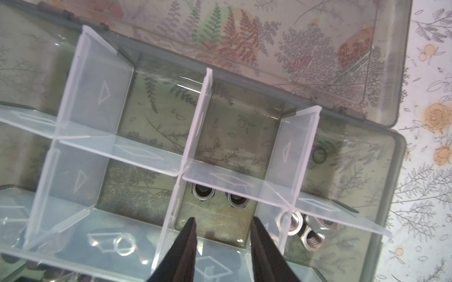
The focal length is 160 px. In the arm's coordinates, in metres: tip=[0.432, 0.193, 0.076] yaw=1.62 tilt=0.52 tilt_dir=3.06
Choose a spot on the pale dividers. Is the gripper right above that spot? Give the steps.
Pale dividers: at (186, 156)
Spot straight below the gripper: (219, 197)
Gap right in the picture: about -0.023 m
Gap up in the picture: about 0.040 m
Picture right, in the arm's axes = (cos(yaw), sin(yaw)) = (cos(1.62), sin(1.62)) = (-0.049, 0.999)
Picture up, in the arm's axes = (-sin(yaw), cos(yaw)) = (-0.999, -0.049)
Move = gap right * picture right + gap up * picture up = -0.023 * (-0.049, 0.999) + 0.040 * (-0.999, -0.049) = (-0.039, -0.025) m
New position = tip + move = (0.432, 0.193) + (-0.039, -0.025) = (0.393, 0.168) m
Length of the move = sqrt((-0.039)^2 + (-0.025)^2) = 0.046 m
Lined up (within 0.02 m)? 0.046 >= 0.02, so no
